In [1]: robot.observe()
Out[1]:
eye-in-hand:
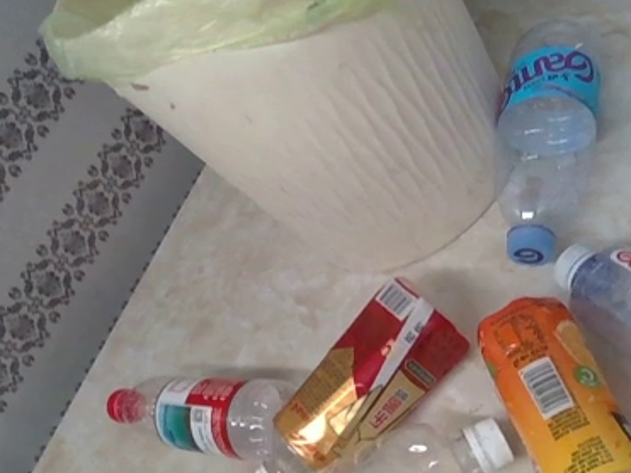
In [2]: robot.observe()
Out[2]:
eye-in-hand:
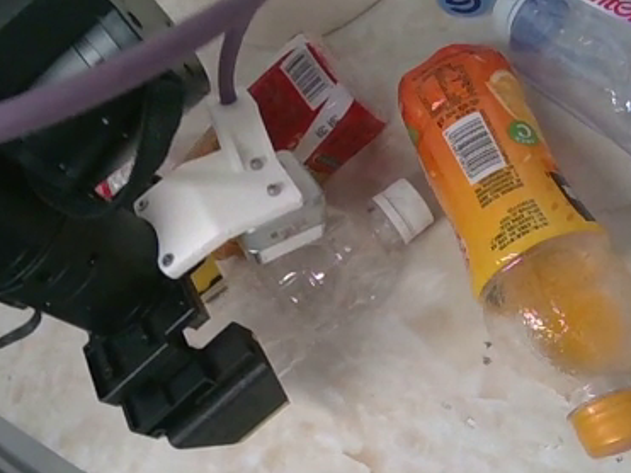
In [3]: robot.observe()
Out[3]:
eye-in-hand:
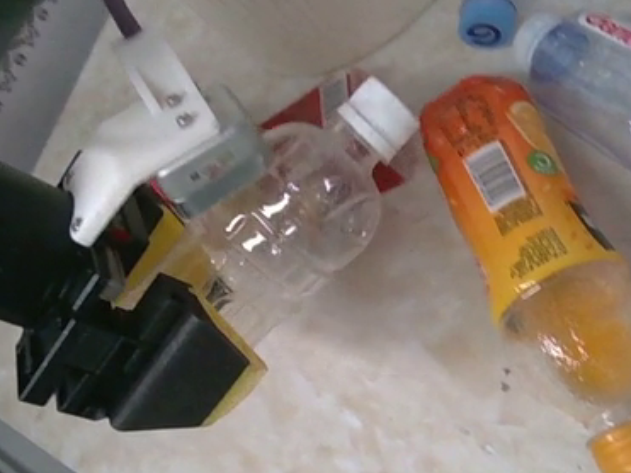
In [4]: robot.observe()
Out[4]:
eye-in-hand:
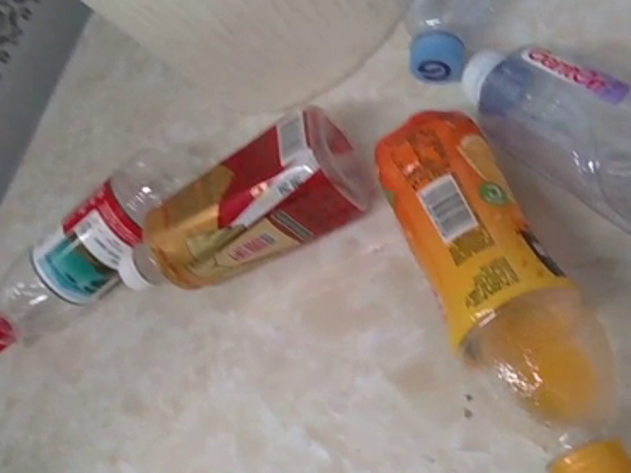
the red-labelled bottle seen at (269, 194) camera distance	39.5 centimetres
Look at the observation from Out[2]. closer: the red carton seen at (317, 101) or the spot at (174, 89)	the spot at (174, 89)
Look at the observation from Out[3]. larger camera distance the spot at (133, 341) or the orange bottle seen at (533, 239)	the orange bottle seen at (533, 239)
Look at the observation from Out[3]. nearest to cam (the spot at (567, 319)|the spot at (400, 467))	the spot at (567, 319)
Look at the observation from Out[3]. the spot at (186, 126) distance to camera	23.2 centimetres
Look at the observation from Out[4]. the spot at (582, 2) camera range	40.4 centimetres
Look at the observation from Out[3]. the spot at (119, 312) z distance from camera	25.3 centimetres
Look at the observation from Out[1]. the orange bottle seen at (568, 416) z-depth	34.3 centimetres
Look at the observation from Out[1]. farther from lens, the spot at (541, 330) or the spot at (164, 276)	the spot at (164, 276)
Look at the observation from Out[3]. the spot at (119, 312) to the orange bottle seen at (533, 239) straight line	17.3 centimetres
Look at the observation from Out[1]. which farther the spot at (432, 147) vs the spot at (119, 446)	the spot at (119, 446)
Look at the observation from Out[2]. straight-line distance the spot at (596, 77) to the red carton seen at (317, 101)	14.2 centimetres
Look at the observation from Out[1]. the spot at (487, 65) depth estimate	53.0 centimetres
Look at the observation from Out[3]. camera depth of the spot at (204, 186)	24.2 centimetres
